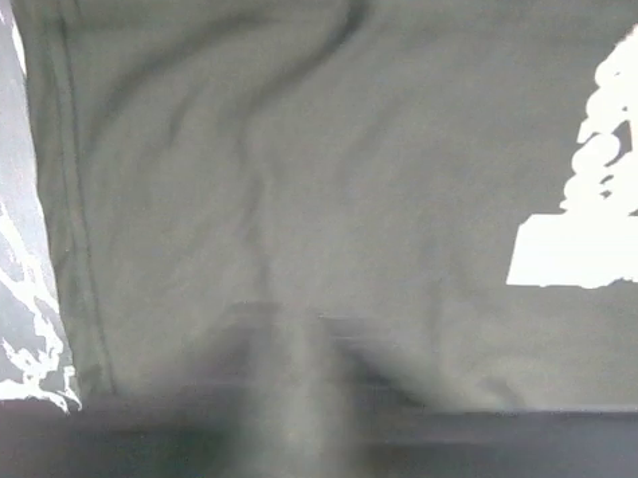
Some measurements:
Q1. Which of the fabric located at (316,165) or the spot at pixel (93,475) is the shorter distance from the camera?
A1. The spot at pixel (93,475), it seems.

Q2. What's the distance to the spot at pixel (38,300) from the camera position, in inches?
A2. Maybe 10.0 inches.

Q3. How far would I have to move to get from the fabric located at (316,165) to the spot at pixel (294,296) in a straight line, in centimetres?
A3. Roughly 6.7 centimetres in a straight line.

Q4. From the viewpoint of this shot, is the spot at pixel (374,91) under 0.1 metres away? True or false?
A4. False

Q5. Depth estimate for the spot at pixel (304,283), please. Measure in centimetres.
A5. Its depth is about 25.3 centimetres.

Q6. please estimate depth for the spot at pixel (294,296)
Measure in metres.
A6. It's about 0.256 metres away.

